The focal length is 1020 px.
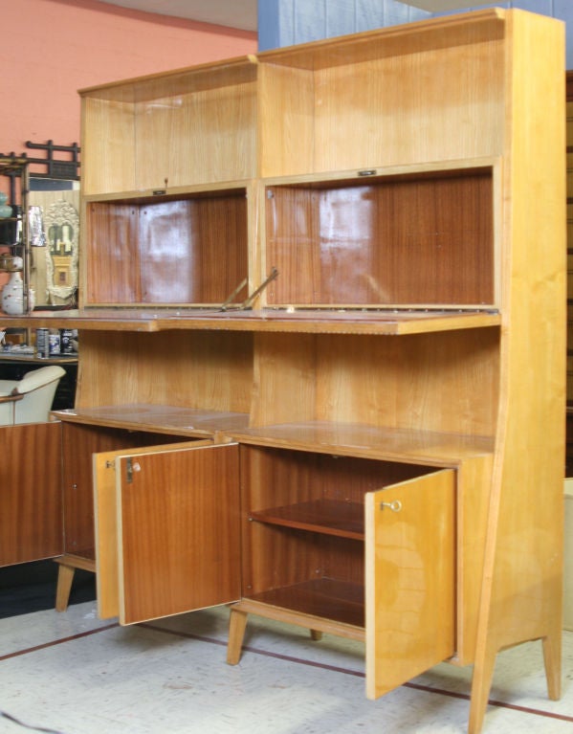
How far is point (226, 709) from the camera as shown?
10.6ft

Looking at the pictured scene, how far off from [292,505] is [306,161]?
1.26 m

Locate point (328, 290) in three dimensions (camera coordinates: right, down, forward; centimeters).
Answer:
(16, -28, 379)

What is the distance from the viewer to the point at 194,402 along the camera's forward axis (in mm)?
4234

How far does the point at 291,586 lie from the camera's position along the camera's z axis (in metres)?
3.70

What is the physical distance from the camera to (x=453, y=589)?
2980mm

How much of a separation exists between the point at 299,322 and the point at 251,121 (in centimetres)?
124

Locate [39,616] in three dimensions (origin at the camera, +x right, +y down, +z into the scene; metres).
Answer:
(-1.00, 1.01, 4.14)

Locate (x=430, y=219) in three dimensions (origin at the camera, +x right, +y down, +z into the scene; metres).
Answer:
(0.49, -0.50, 3.50)

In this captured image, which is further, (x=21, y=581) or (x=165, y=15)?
(x=165, y=15)

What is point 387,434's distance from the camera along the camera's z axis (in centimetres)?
344

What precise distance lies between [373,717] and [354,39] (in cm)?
213

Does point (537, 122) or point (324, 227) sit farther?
point (324, 227)

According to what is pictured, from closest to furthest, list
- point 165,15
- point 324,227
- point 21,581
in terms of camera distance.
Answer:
point 324,227 < point 21,581 < point 165,15

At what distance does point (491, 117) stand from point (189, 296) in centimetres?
151

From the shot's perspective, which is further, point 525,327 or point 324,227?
point 324,227

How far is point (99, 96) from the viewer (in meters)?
4.18

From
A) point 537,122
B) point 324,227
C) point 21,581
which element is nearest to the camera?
point 537,122

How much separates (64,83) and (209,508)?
551 centimetres

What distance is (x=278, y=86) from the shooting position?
3.61 metres

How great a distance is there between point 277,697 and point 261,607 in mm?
301

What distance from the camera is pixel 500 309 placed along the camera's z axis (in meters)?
3.06

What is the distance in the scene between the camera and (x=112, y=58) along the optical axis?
27.0 feet
